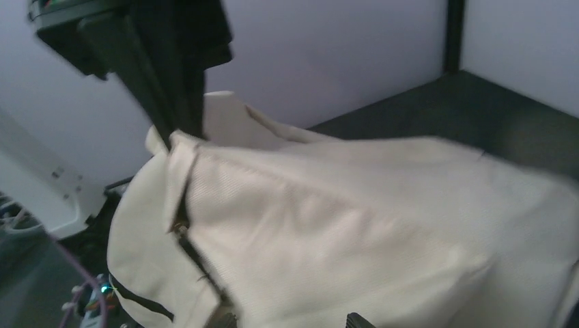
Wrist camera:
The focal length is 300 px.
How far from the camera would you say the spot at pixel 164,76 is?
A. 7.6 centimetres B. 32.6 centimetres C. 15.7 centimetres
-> C.
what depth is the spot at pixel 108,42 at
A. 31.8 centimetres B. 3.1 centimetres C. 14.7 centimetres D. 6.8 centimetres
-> C.
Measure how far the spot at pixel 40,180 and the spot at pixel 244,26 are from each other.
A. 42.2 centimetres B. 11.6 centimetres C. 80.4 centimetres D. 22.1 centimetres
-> A.
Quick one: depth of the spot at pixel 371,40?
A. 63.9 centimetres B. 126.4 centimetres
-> A.
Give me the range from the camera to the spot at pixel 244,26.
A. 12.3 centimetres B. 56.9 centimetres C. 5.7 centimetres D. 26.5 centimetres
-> B.
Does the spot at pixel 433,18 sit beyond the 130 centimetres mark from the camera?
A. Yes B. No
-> B.
